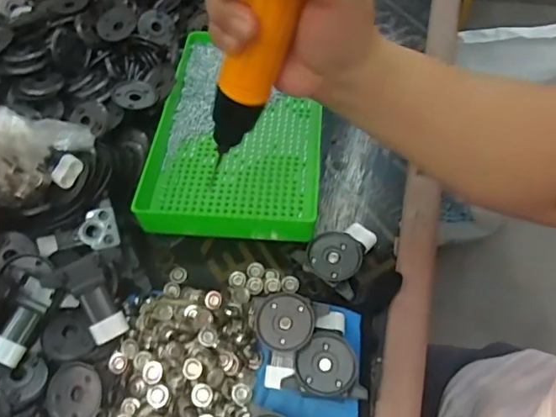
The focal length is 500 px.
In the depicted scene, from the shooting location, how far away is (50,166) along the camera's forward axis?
400 mm

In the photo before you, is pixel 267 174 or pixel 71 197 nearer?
pixel 71 197

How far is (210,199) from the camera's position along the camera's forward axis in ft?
1.405

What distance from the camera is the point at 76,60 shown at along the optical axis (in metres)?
0.489

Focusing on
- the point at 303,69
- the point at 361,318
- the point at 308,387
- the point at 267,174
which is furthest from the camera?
the point at 267,174

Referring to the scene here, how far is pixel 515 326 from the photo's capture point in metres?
1.054

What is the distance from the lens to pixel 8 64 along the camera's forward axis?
0.461 meters

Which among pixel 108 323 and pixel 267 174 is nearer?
pixel 108 323

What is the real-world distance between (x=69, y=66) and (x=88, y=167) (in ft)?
0.460

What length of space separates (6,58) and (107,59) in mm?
93

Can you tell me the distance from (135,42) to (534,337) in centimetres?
95.2

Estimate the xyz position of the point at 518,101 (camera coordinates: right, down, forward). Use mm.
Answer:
(155, -69, 330)

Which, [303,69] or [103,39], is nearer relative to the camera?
[303,69]

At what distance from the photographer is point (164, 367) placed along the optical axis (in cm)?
36.1

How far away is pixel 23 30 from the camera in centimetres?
49.0

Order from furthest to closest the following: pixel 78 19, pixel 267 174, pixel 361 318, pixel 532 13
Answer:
pixel 532 13
pixel 78 19
pixel 267 174
pixel 361 318

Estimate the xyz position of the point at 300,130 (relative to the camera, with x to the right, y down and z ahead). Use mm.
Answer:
(21, -73, 471)

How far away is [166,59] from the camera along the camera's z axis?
0.497 meters

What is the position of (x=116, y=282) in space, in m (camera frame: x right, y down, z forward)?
(-0.130, 0.060, 0.395)

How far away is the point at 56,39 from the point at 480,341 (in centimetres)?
97.9

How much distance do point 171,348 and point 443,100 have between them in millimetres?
253

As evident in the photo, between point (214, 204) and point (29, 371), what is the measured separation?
190 millimetres

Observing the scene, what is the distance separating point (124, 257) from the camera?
1.332 feet
